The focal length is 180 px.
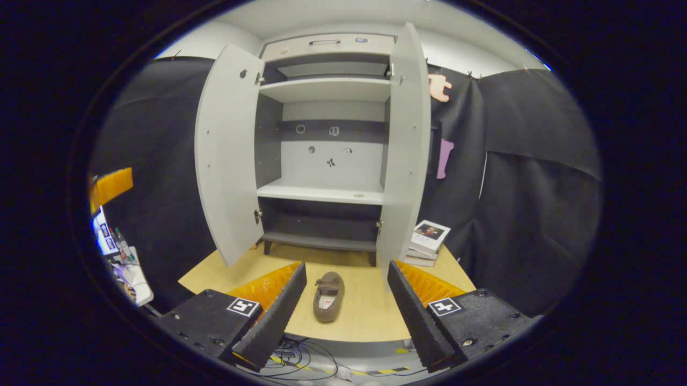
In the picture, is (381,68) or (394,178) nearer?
(394,178)

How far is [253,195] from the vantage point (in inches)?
21.72

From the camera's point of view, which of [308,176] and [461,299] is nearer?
[461,299]

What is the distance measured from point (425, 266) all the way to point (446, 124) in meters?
0.990

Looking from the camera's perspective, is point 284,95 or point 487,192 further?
point 487,192

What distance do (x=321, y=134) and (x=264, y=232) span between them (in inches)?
22.34

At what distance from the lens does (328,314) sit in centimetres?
36.4

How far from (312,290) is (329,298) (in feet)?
0.306

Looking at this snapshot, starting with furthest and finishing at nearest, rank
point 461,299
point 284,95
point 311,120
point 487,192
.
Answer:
1. point 487,192
2. point 311,120
3. point 284,95
4. point 461,299

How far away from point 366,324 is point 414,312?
46.3cm

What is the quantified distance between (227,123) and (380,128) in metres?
0.646

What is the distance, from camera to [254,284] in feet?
0.314

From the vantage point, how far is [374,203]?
568 mm

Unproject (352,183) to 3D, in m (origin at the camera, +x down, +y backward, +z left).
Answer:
(-0.074, -0.830, -0.041)

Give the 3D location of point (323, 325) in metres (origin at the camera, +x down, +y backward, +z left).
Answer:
(0.426, -0.366, 0.061)

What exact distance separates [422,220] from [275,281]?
3.794 ft

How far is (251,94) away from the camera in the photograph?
414 millimetres

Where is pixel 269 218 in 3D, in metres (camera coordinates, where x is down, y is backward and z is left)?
(0.107, -0.700, 0.330)

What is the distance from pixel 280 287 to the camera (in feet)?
0.330

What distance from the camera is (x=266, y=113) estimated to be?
1.833ft

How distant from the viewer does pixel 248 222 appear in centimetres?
52.7

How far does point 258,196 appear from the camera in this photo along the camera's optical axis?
599 mm

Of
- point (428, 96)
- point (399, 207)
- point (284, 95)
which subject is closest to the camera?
point (428, 96)
